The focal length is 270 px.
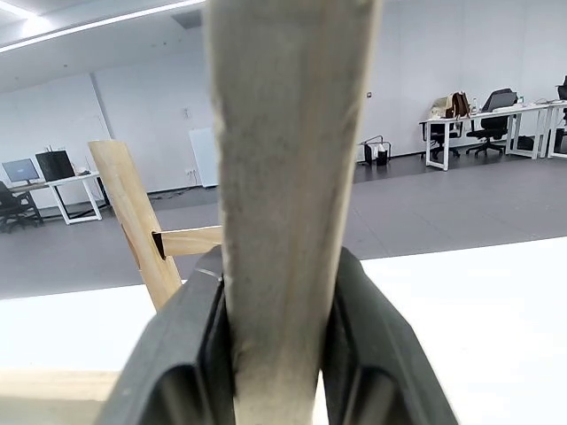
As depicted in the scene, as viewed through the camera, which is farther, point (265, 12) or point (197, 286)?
point (197, 286)

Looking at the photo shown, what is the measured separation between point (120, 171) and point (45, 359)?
0.235 meters

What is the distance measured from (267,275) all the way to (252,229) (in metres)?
0.011

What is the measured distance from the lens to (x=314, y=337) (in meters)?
0.065

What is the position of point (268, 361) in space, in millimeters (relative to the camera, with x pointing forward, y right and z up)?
(66, -3, -33)

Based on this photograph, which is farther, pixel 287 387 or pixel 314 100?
pixel 287 387

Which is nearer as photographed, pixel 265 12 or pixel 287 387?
pixel 265 12

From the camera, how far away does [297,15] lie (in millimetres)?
42

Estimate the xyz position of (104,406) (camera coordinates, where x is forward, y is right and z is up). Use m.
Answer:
(0.046, -0.031, -0.031)

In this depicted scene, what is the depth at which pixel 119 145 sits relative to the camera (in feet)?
0.764

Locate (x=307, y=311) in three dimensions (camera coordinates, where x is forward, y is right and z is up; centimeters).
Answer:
(6.1, 0.6, -1.9)

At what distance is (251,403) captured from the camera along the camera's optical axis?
7.2cm

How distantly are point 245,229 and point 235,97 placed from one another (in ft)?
0.081

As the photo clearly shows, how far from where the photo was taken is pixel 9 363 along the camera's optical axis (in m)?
0.291

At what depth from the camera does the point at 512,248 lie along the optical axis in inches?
14.31

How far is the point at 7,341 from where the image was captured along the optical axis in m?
0.326

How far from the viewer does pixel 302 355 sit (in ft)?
0.218

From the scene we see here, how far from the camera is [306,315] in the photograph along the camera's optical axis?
0.203 ft

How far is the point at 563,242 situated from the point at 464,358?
0.279 metres

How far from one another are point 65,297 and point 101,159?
1.004 ft
